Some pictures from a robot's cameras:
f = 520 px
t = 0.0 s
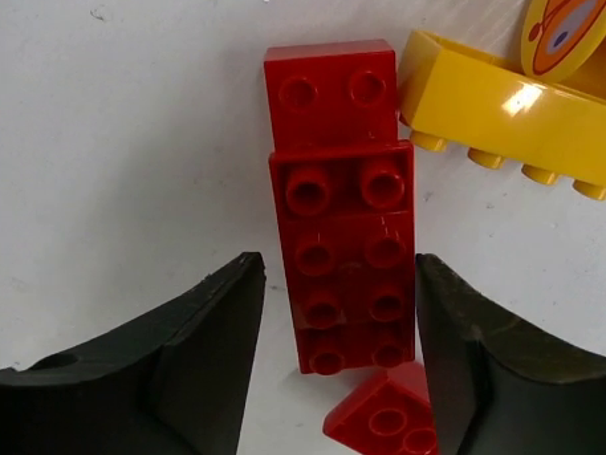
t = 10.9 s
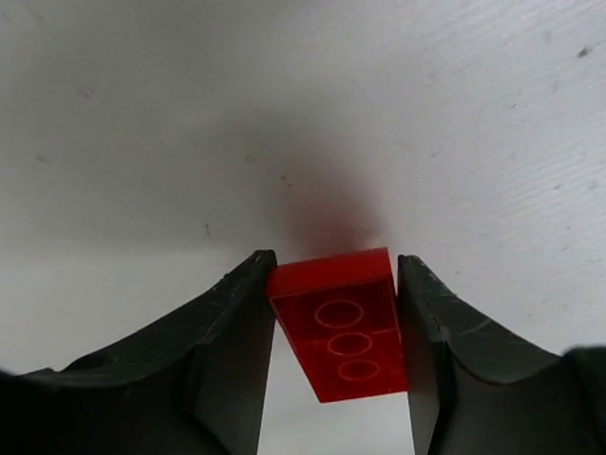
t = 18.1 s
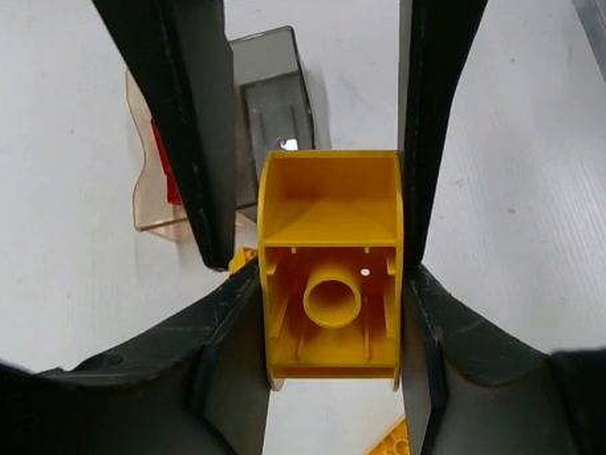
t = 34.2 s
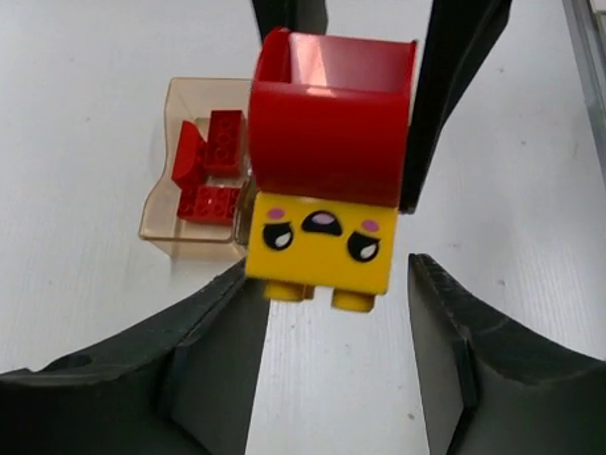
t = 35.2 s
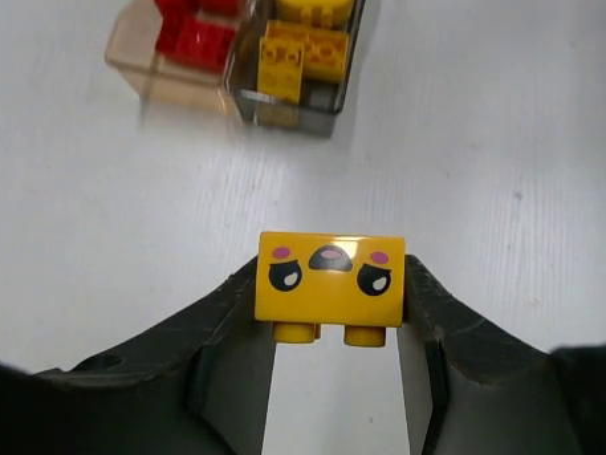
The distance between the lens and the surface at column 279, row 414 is 38cm.
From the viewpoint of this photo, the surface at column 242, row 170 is 41cm away.
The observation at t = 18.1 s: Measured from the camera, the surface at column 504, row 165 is 45cm away.
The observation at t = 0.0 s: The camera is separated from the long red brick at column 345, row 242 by 13cm.
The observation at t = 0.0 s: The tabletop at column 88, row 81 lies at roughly 14cm from the camera.
